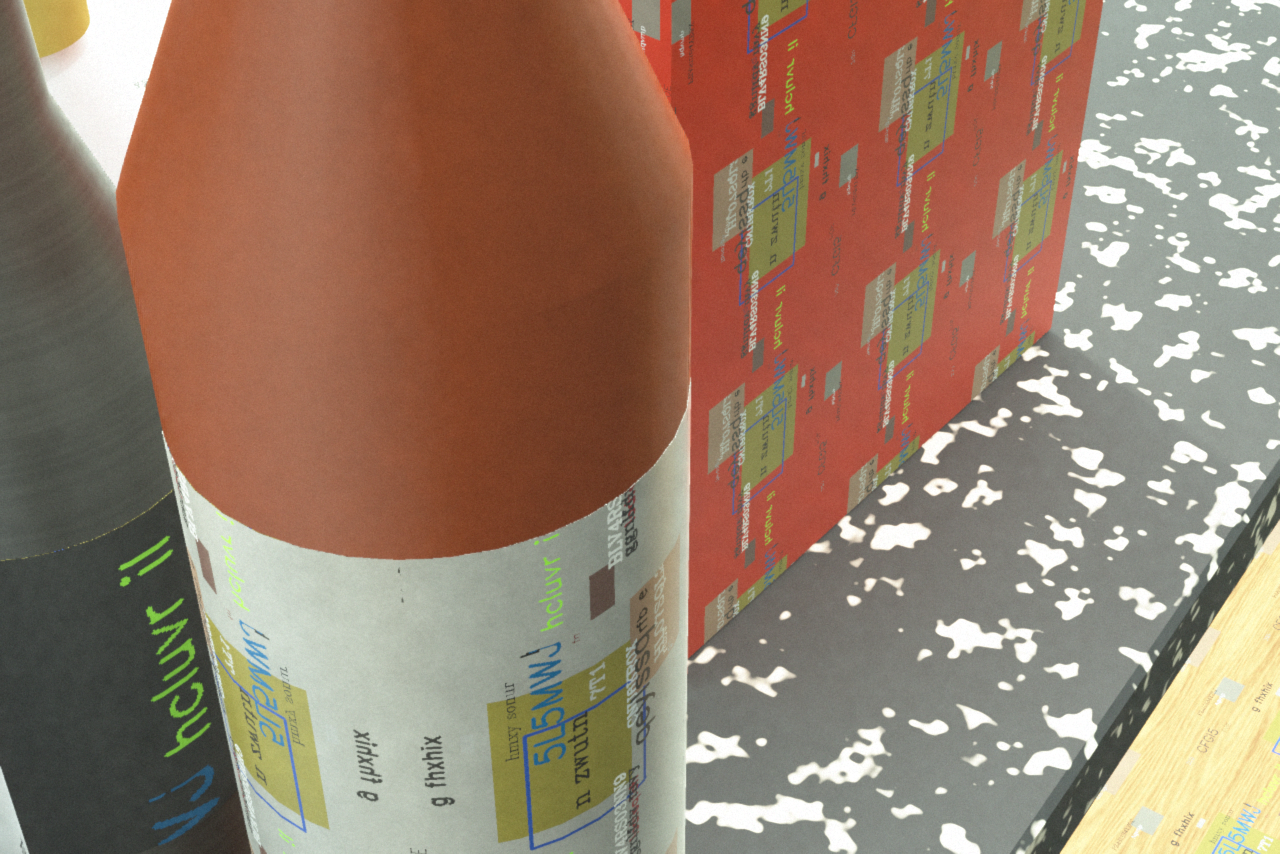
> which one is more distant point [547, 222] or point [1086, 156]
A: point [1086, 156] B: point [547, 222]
A
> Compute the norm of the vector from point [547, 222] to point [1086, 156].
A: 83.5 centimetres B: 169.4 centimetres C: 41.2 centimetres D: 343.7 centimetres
C
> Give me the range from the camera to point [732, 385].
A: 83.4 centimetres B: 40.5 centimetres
B
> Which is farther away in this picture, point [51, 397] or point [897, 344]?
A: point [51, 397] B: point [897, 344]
B
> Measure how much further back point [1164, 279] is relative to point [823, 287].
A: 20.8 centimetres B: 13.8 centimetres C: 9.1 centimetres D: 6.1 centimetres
B
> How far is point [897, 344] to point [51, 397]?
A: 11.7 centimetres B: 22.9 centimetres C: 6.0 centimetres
B
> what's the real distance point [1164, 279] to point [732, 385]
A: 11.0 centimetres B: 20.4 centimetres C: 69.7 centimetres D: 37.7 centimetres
B
